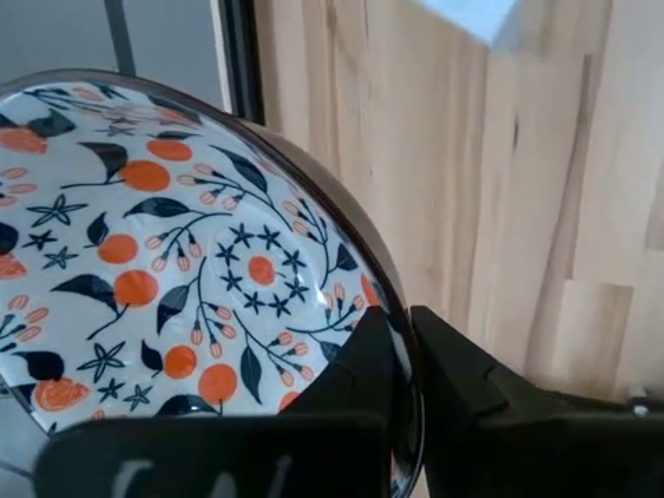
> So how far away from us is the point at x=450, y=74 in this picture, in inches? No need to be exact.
Around 12 inches
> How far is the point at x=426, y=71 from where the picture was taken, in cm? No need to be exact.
Around 31 centimetres
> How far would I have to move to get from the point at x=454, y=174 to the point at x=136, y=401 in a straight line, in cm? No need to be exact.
Around 26 centimetres
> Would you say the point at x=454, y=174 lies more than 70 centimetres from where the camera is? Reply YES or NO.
NO
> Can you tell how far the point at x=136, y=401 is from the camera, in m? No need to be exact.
Around 0.16 metres
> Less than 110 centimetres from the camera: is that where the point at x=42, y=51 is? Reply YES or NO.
YES
